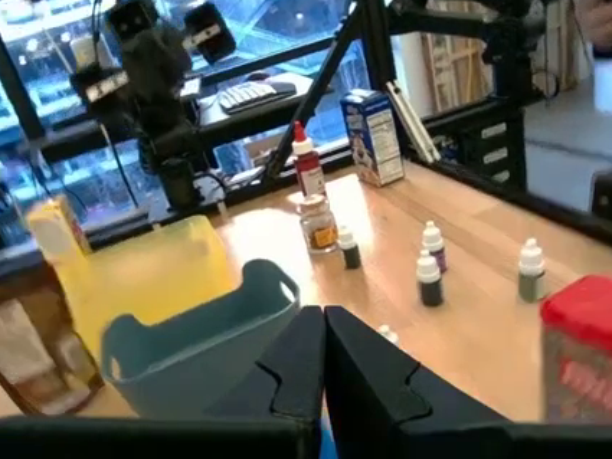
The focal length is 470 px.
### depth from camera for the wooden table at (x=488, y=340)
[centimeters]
34.3 centimetres

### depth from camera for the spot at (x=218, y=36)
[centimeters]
54.9 centimetres

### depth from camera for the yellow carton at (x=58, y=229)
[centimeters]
53.4 centimetres

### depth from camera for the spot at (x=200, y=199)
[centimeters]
75.0 centimetres

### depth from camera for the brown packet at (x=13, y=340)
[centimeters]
34.4 centimetres

